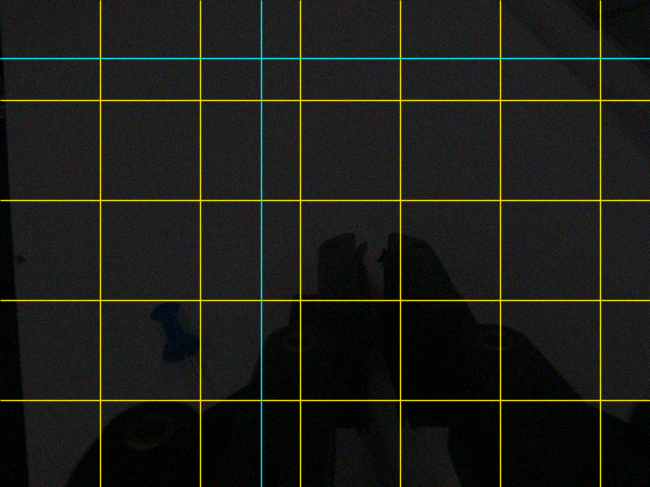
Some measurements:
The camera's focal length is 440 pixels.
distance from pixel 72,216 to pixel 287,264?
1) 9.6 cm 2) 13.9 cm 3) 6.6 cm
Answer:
3) 6.6 cm
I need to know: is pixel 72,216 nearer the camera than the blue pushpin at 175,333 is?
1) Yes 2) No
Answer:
2) No
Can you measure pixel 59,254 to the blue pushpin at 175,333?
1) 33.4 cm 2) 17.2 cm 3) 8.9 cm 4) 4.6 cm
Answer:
4) 4.6 cm
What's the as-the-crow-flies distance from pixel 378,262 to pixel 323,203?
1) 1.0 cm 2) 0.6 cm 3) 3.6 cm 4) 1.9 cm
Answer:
3) 3.6 cm
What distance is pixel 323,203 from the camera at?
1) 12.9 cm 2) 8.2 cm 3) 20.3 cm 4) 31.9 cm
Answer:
1) 12.9 cm
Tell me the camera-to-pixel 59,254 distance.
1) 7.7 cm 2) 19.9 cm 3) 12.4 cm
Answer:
3) 12.4 cm
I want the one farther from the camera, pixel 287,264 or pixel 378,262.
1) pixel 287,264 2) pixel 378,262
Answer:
1) pixel 287,264
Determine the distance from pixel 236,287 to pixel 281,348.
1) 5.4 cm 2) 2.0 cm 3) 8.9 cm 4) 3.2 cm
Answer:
1) 5.4 cm
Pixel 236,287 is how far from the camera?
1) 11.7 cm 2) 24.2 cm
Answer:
1) 11.7 cm
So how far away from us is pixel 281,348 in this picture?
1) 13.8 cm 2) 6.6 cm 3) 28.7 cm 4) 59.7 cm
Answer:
2) 6.6 cm
